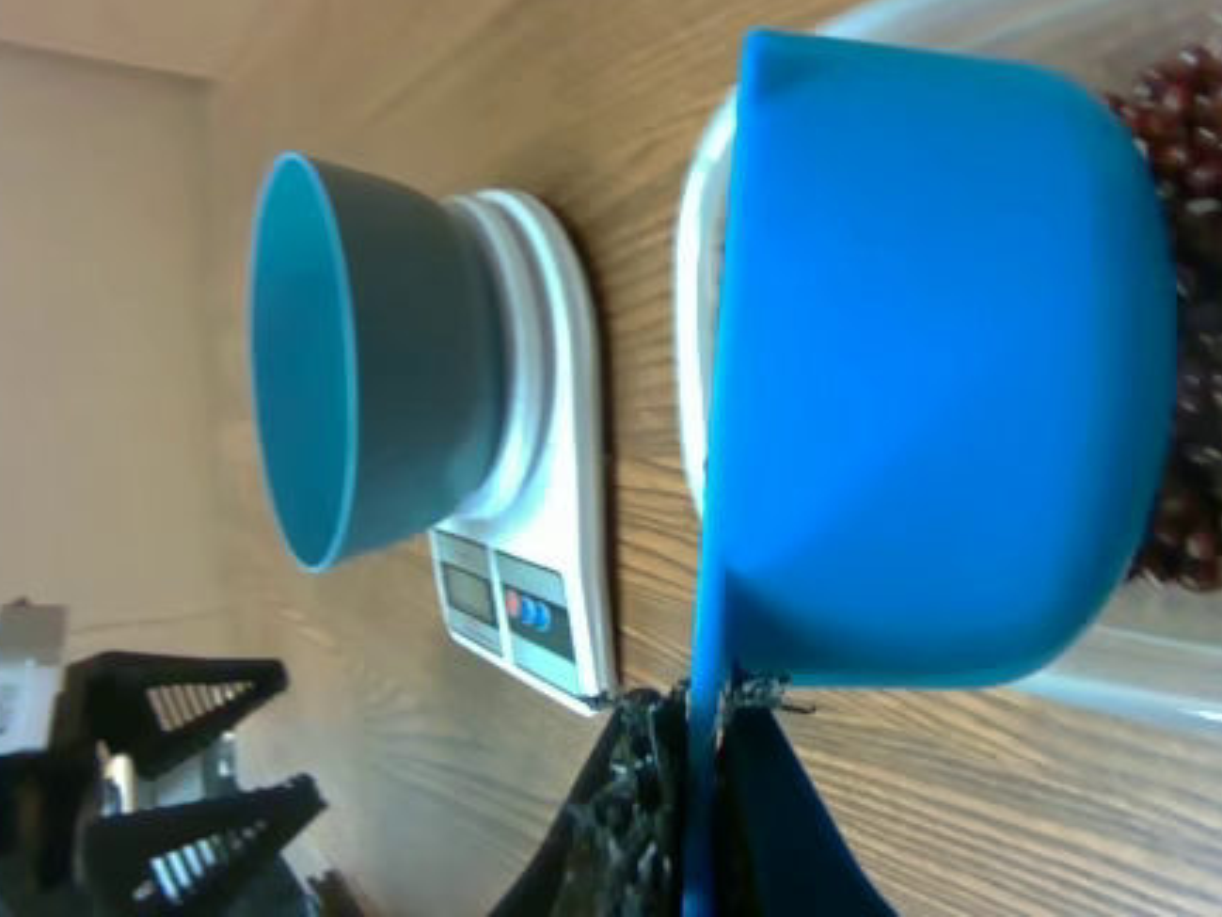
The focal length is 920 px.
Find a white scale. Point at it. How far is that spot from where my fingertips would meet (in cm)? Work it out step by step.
Where the fingertips would meet: at (716, 741), depth ≈ 9.5 cm
White scale: at (520, 540), depth ≈ 39.4 cm
Ahead = object depth - fingertip depth = 39.4 - 9.5 = 29.9 cm
Right of the fingertips ≈ -8.5 cm
Down from the fingertips ≈ 2.3 cm
Total distance = √(ahead² + right² + down²) = √(29.9² + (-8.5)² + 2.3²) = 31.2 cm
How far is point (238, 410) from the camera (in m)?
0.943
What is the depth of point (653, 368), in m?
0.349
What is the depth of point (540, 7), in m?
0.408
